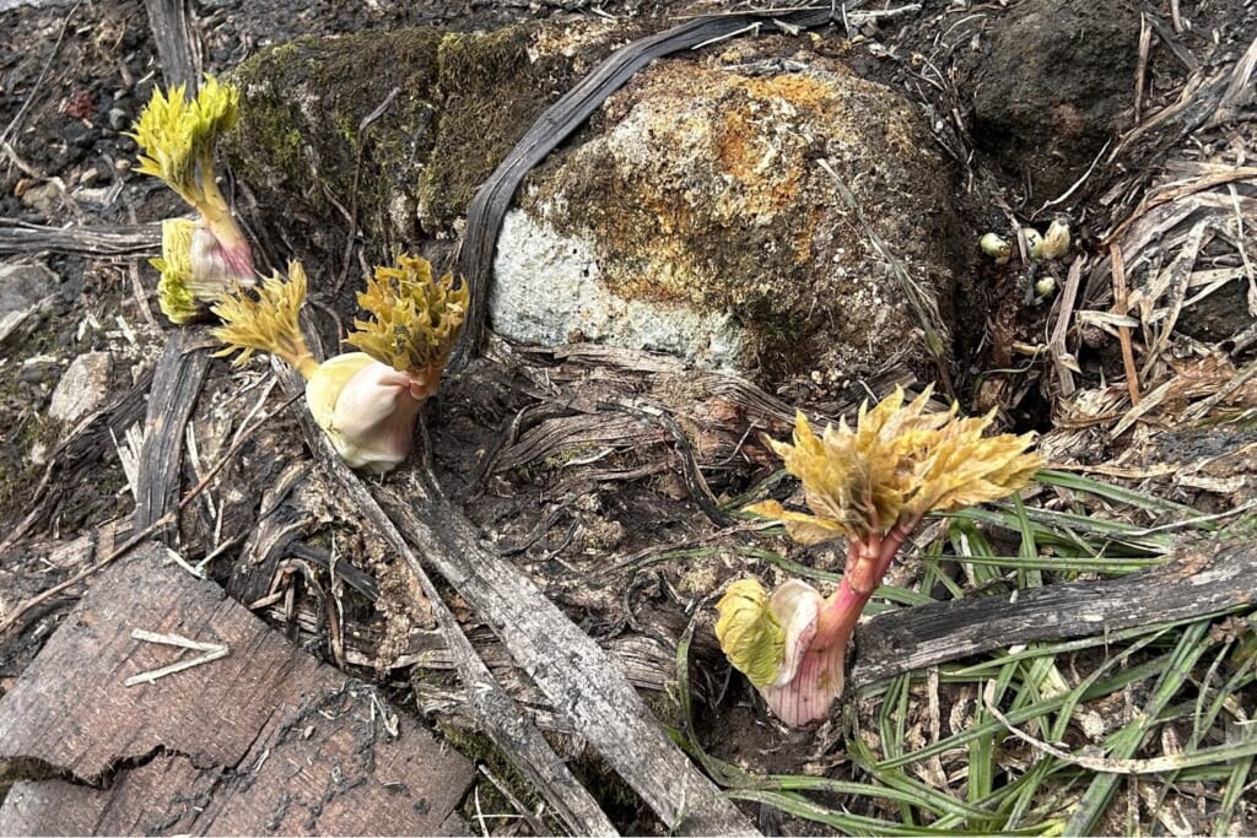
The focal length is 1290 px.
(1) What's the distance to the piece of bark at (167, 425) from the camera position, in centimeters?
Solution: Depth: 54.3 centimeters.
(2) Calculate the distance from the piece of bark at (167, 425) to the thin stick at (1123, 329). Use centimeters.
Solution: roughly 38.8 centimeters
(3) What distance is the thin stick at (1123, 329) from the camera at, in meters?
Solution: The camera is 0.495 meters from the thin stick at (1123, 329).
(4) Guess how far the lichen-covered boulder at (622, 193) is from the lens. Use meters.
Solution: 0.531 meters from the camera.
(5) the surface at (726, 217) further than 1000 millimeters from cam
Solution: No.
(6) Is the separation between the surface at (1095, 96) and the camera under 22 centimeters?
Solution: No.
